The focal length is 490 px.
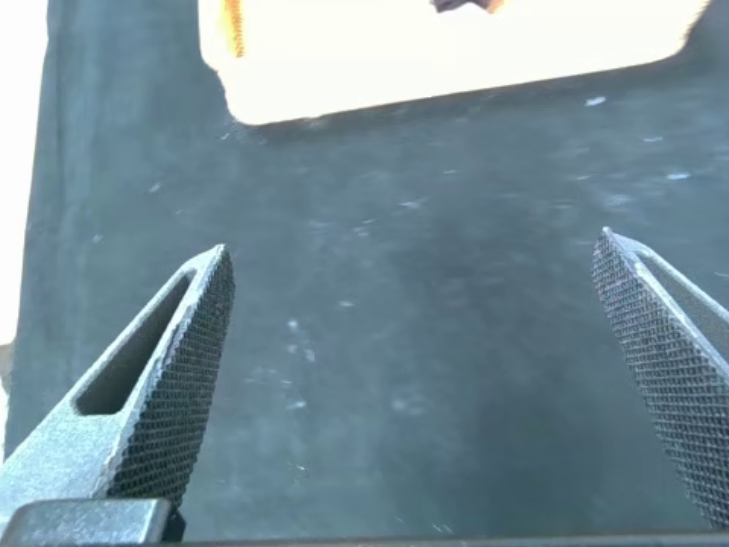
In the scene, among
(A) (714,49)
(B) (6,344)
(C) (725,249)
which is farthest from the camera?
(A) (714,49)

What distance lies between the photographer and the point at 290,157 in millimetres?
419

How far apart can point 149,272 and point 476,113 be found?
30.1cm

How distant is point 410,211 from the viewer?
1.287 feet

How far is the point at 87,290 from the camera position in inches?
15.40

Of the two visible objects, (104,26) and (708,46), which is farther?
(104,26)

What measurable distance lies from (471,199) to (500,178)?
0.101ft

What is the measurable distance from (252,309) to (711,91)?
0.420 metres

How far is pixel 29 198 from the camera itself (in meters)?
0.426

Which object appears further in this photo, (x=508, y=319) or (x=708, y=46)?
(x=708, y=46)

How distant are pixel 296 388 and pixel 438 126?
9.61 inches

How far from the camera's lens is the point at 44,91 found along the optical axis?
18.40 inches

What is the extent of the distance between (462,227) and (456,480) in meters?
0.184

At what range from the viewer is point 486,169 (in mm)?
399

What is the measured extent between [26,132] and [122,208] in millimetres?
137

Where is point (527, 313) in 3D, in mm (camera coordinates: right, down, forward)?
(119, 29, 354)

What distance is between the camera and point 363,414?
13.39 inches

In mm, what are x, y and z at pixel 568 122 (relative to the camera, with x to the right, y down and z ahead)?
(173, -127, 408)

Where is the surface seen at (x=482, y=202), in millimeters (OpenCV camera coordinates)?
(94, -56, 389)

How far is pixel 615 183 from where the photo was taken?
384 mm

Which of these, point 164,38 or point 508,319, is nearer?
point 508,319

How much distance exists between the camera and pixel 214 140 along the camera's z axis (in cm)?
43.1

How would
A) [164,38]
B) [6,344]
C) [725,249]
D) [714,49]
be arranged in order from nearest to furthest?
[725,249]
[6,344]
[714,49]
[164,38]
